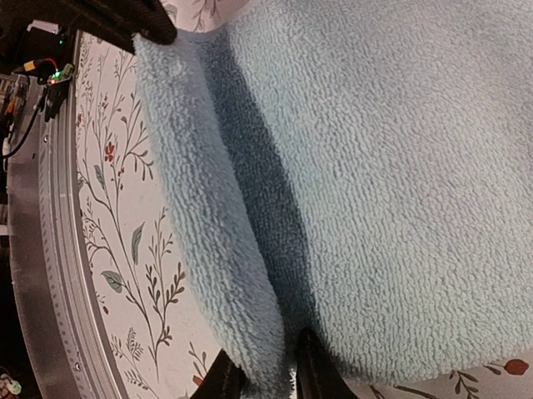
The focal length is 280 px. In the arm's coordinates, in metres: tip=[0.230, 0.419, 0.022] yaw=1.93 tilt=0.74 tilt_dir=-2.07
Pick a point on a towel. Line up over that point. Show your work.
Towel: at (341, 145)
Going straight down, the gripper lands at: (282, 335)
Gap right in the image ≈ 0.025 m
Gap up in the image ≈ 0.070 m
Image right, in the arm's axes = (cos(yaw), sin(yaw)) = (cos(1.93), sin(1.93)) = (-0.352, 0.936)
Image up, in the arm's axes = (-sin(yaw), cos(yaw)) = (-0.936, -0.352)
Move = gap right · image right + gap up · image up = 0.025 · (-0.352, 0.936) + 0.070 · (-0.936, -0.352) = (-0.074, -0.001) m
Target = tip + move = (0.230, 0.419) + (-0.074, -0.001) = (0.156, 0.418) m
Distance to move = √((-0.074)² + (-0.001)²) = 0.074 m
Lined up already (within 0.02 m)? 0.074 ≥ 0.02, so no
